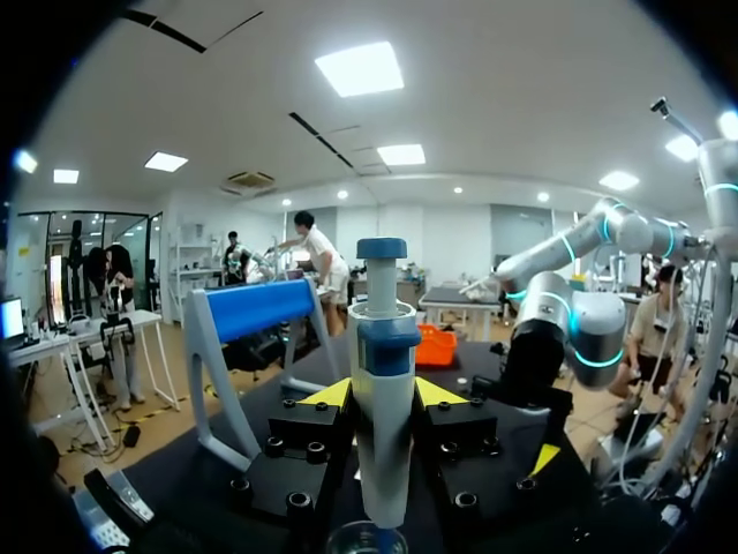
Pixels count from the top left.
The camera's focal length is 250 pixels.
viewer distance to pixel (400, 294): 4.24 m
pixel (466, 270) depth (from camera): 5.32 m
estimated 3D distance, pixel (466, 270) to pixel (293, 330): 5.27 m
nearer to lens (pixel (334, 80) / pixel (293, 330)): pixel (293, 330)
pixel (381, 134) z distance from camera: 2.56 m
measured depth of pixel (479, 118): 2.00 m
